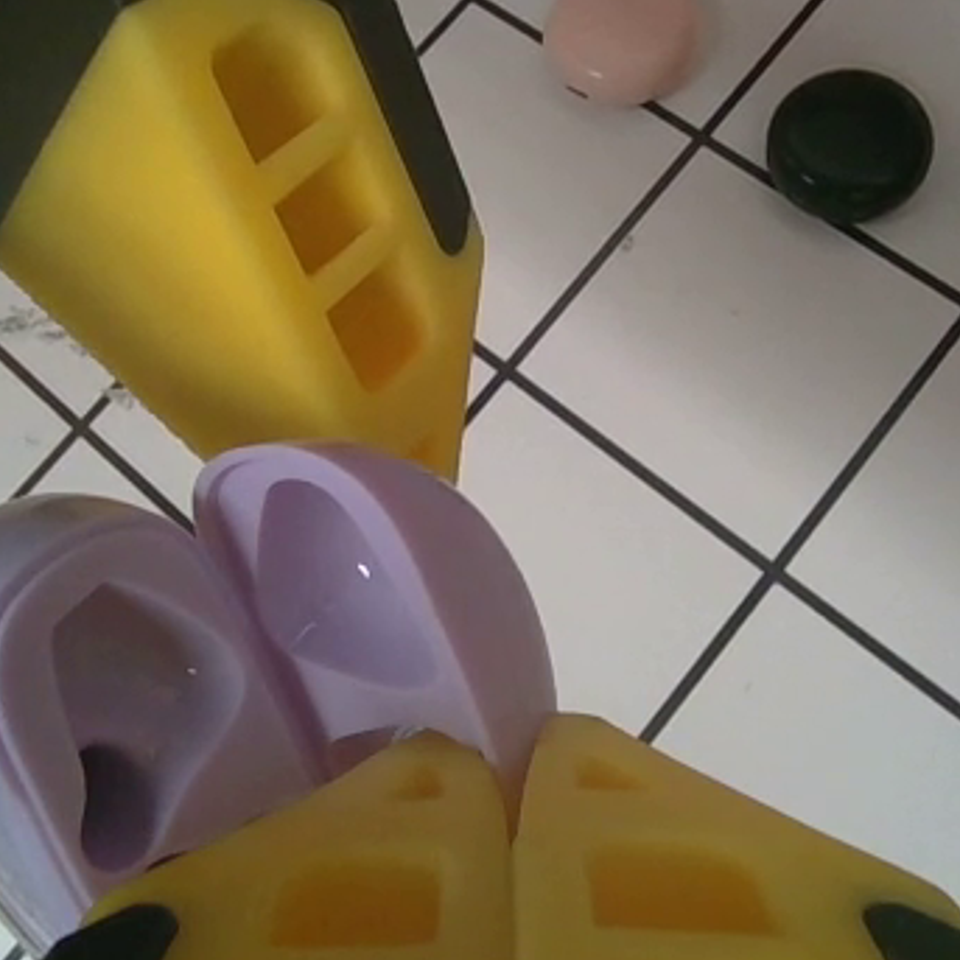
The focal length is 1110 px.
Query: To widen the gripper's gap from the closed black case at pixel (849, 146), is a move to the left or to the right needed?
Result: left
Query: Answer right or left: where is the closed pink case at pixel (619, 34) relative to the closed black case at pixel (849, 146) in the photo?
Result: left
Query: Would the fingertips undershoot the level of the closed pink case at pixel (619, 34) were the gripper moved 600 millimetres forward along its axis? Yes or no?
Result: no
